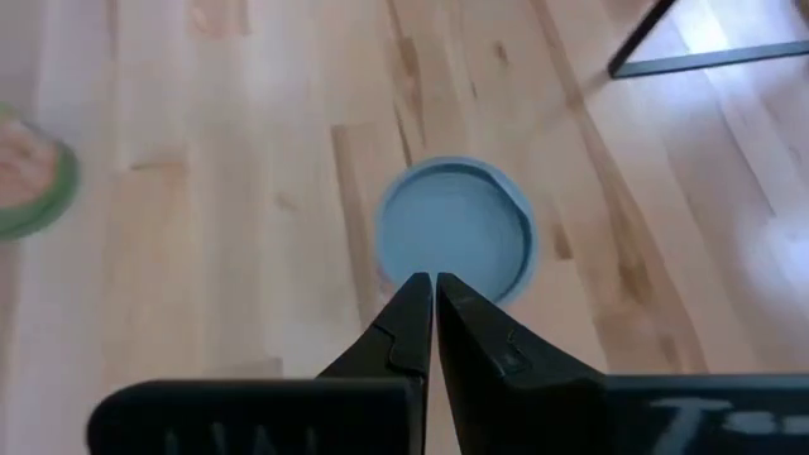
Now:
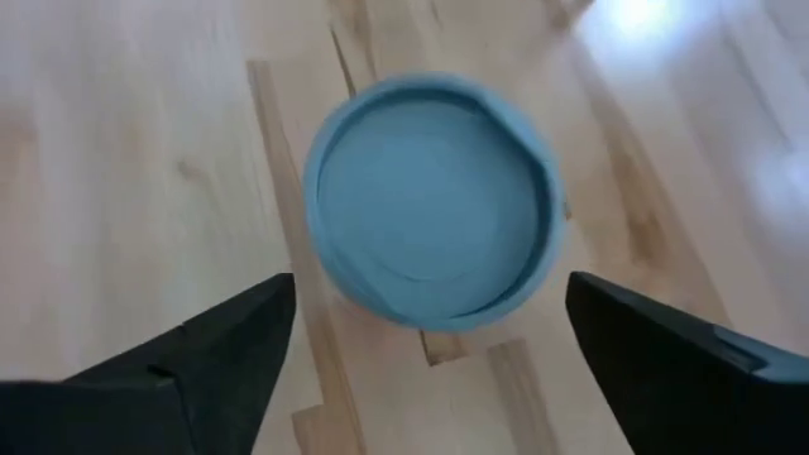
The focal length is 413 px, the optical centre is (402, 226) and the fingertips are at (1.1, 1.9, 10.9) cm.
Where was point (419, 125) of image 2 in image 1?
[449, 189]
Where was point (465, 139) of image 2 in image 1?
[479, 200]
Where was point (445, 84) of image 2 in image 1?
[468, 162]
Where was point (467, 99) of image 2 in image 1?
[482, 172]
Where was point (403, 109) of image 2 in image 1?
[439, 178]
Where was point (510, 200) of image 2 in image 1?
[505, 242]
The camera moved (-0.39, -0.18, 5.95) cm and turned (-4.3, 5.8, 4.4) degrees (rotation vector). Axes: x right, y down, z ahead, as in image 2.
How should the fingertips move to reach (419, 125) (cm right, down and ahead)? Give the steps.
Same point in image 1: (449, 189)
Lens distortion: small
With the camera's turn undone = (449, 189) rotated by (4.3, -5.8, -4.4) degrees = (403, 156)
Parallax in y = 156 − 125 = 31 px
Pixels from centre = 156 − 226 = -70 px
Depth = (focal length × move down − pixels from centre × move ahead) / parallax = (413 × (-0.18) − (-70) × 5.95) / 31 = (-74.34 − (-416.5)) / 31 = 342.16 / 31 = 11.0 cm
Right of the camera = (x − centre x) × depth / focal length = (419 − 402) × 11.0 / 413 = 0.5 cm
Down from the camera = (y − centre y) × depth / focal length = (125 − 226) × 11.0 / 413 = -2.7 cm
From the fingertips = (right, down, depth) − fingertips = (0.5, -2.7, 11.0) − (1.1, 1.9, 10.9) = (-0.6, -4.6, 0.1) cm
Between the fingers? no
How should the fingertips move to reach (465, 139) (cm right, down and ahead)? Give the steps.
Same point in image 1: (479, 200)
Lens distortion: small
With the camera's turn undone = (479, 200) rotated by (4.3, -5.8, -4.4) degrees = (433, 165)
Parallax in x = 433 − 465 = -32 px
Pixels from centre = 433 − 402 = 31 px
Depth = (focal length × move right − pixels from centre × move ahead) / parallax = (413 × (-0.39) − 31 × 5.95) / (-32) = (-161.07 − 184.45) / (-32) = -345.52 / (-32) = 10.8 cm
Right of the camera = (x − centre x) × depth / focal length = (465 − 402) × 10.8 / 413 = 1.6 cm
Down from the camera = (y − centre y) × depth / focal length = (139 − 226) × 10.8 / 413 = -2.3 cm
From the fingertips = (right, down, depth) − fingertips = (1.6, -2.3, 10.8) − (1.1, 1.9, 10.9) = (0.5, -4.2, -0.1) cm
Between the fingers? no
